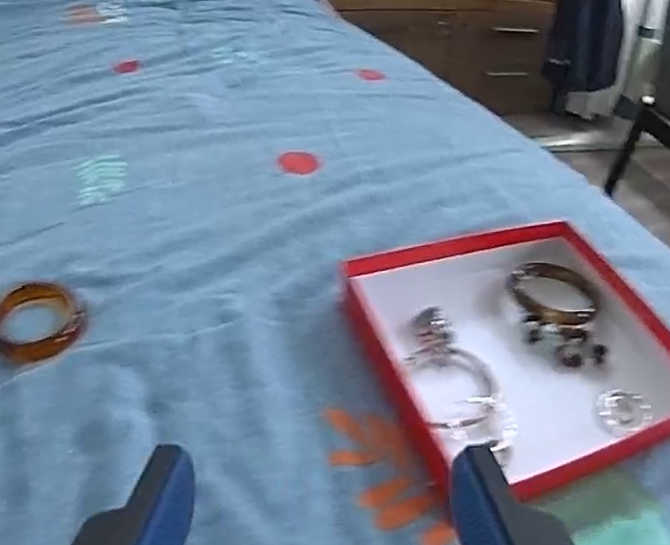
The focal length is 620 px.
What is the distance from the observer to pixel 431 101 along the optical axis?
0.810m

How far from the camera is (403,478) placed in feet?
1.131

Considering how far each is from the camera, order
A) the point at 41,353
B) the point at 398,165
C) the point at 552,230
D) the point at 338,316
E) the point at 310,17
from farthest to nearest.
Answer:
the point at 310,17 → the point at 398,165 → the point at 552,230 → the point at 338,316 → the point at 41,353

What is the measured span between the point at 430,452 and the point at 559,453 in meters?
0.092

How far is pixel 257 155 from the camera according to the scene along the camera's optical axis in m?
0.643

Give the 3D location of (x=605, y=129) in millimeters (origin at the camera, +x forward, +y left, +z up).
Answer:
(1969, -942, 502)

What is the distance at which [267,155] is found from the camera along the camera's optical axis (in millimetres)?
644

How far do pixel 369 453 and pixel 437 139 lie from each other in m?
0.446

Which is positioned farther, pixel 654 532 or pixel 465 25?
pixel 465 25

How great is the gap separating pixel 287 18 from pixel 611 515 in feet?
3.407

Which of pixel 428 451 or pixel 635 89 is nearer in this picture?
pixel 428 451

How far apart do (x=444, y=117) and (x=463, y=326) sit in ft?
1.305

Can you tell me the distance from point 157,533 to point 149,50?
94.4 cm

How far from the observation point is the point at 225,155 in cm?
63.8

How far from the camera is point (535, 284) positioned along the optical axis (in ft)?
1.595

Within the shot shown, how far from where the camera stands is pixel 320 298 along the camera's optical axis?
464mm

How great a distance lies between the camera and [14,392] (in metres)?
0.363

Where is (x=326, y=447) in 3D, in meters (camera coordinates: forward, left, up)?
(0.356, 0.005, -0.103)

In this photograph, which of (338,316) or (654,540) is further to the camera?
(338,316)

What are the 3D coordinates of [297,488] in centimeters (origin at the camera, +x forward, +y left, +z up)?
(33.1, 2.1, -12.1)

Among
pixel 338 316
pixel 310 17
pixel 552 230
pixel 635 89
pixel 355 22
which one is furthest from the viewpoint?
pixel 635 89

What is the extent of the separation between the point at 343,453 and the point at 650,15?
1.907 meters

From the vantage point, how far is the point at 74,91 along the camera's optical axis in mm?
763
